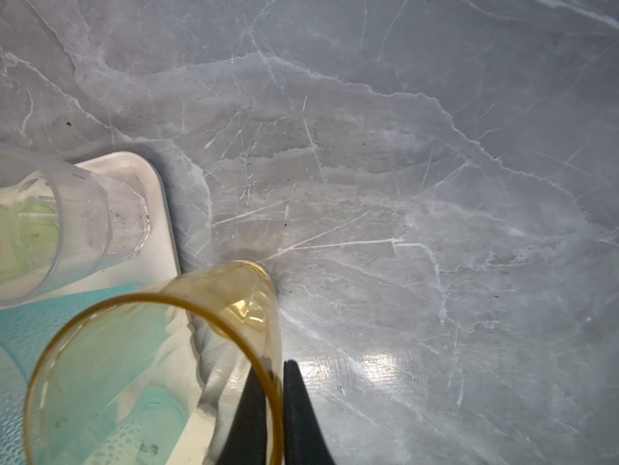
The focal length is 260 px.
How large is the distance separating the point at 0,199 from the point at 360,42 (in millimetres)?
278

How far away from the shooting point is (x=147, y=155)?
213mm

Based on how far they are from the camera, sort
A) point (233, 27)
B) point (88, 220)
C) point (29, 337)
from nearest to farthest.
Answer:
1. point (29, 337)
2. point (88, 220)
3. point (233, 27)

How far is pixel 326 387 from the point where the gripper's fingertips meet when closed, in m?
0.146

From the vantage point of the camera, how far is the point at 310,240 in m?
0.215

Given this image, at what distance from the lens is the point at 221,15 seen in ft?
0.680

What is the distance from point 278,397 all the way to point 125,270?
0.202m

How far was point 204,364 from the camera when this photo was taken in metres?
0.219

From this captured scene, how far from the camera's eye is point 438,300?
0.710 ft

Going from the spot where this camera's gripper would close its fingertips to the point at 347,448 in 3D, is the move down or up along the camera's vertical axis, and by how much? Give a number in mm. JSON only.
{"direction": "down", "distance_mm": 117}

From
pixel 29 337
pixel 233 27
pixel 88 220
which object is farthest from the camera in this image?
pixel 233 27

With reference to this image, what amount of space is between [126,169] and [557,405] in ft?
1.243

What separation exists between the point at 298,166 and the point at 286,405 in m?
0.168

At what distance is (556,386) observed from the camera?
219 mm

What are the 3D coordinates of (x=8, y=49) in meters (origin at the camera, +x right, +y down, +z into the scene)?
(-0.285, -0.162, 0.209)

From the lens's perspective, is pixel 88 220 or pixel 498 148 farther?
pixel 498 148

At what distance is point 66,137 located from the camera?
21.2 cm

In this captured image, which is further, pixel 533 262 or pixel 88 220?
pixel 533 262

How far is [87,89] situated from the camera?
0.690ft

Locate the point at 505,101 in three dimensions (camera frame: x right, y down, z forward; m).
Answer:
(0.144, -0.091, 0.210)

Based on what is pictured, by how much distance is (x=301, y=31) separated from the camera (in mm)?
208

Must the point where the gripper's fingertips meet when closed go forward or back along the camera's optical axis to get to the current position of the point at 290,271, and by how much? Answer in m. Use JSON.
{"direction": "forward", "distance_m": 0.121}

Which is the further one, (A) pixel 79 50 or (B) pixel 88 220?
(A) pixel 79 50

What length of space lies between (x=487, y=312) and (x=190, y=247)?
24.0 cm

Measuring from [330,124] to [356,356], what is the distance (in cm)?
17.6

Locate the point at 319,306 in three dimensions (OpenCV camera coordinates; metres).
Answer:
(0.006, 0.056, 0.217)

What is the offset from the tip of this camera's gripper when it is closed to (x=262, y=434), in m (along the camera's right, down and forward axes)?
(0.000, 0.000, -0.029)
